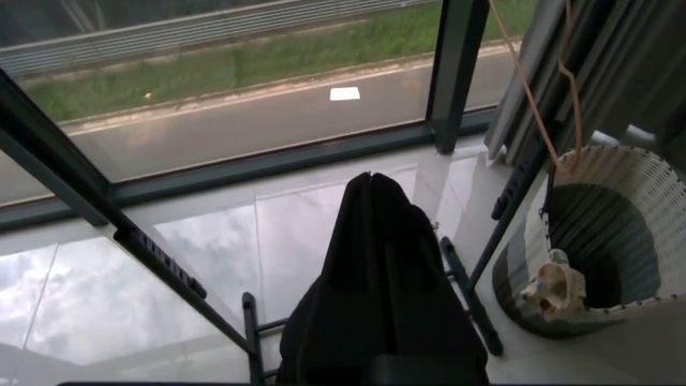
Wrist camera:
depth reading for the surface at <553, 193> - 1.01 m
range to the surface at <243, 41> - 1.10 m
the surface at <310, 214> ↔ the surface at <180, 104> distance - 0.61 m
